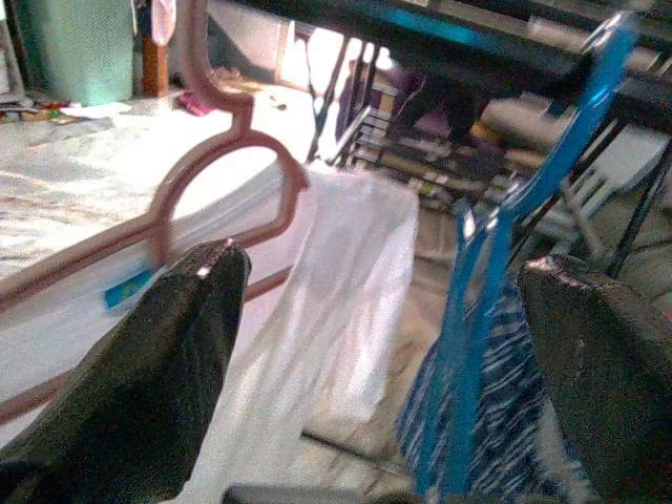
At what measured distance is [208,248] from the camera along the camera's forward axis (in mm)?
91

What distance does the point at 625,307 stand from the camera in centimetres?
7.1

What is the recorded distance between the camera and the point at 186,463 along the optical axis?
73mm

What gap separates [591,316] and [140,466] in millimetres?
77

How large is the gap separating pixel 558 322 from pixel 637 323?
1.8cm

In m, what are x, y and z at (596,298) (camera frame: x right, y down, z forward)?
(0.046, 0.009, 0.075)

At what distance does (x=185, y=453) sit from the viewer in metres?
0.071

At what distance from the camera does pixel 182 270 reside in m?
0.080

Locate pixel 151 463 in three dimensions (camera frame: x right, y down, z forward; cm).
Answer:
(-2.7, 3.2, 6.3)

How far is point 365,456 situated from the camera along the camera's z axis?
92.6cm

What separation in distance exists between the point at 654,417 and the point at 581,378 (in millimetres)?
16

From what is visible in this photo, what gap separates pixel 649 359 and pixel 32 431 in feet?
0.286

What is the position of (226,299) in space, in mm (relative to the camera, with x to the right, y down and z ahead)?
(-22, 10, 85)

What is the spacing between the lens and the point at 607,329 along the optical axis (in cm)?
7.1

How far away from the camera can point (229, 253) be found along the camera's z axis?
9.1 centimetres

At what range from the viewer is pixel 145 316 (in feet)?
0.221
